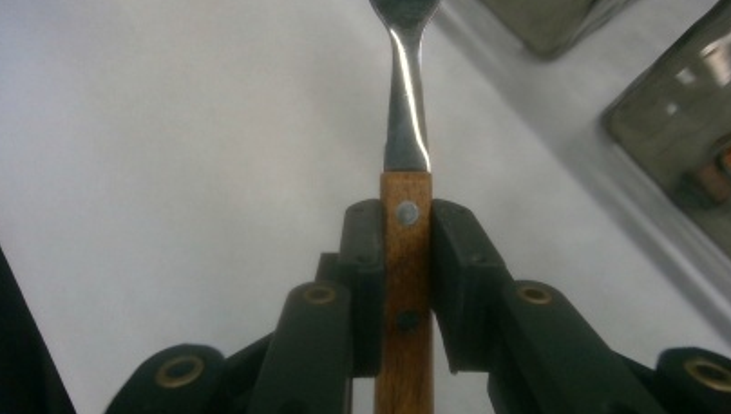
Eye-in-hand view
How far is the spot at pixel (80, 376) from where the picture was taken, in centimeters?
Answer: 15.9
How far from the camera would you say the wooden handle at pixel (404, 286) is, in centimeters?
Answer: 8.5
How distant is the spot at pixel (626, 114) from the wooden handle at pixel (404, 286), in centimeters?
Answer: 12.9
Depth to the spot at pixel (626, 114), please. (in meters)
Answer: 0.153
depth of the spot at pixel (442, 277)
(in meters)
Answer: 0.079
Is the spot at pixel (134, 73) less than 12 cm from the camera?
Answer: No.
